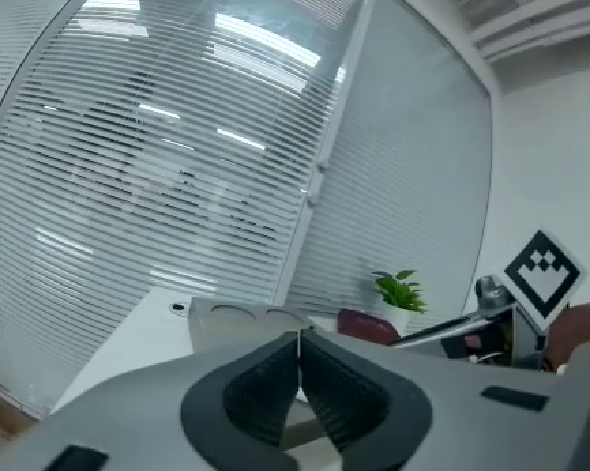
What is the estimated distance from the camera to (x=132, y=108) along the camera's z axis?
390 mm

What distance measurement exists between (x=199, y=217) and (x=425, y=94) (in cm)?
103.3

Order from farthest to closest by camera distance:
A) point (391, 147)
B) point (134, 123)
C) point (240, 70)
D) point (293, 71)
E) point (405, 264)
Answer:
point (405, 264), point (391, 147), point (293, 71), point (240, 70), point (134, 123)

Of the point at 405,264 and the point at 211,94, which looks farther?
the point at 405,264

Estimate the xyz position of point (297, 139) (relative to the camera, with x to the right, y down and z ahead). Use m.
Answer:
(0.007, -0.269, 0.545)

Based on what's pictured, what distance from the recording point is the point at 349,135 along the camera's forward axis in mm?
603

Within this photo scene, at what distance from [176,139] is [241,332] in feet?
1.521

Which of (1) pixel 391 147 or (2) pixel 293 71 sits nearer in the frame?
(2) pixel 293 71

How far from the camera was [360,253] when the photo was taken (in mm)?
648

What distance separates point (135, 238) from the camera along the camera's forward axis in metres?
0.427

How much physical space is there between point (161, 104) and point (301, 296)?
64.7cm

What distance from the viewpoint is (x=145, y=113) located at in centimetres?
40.4

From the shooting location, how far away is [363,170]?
24.72 inches

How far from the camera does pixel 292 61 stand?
0.516 meters

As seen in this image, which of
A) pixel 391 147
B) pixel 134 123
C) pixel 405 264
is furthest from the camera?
pixel 405 264

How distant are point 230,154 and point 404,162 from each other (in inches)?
23.71

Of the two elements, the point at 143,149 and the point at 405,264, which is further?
the point at 405,264

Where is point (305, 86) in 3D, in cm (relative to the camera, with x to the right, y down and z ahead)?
(3.1, -44.9, 53.9)

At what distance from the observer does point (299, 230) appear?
21.61 inches

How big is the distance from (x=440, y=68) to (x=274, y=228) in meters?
1.204

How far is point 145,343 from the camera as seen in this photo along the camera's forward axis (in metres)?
0.233

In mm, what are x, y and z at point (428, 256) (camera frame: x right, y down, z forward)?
(559, 88, 766)

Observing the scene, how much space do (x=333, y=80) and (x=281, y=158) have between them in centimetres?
33.1
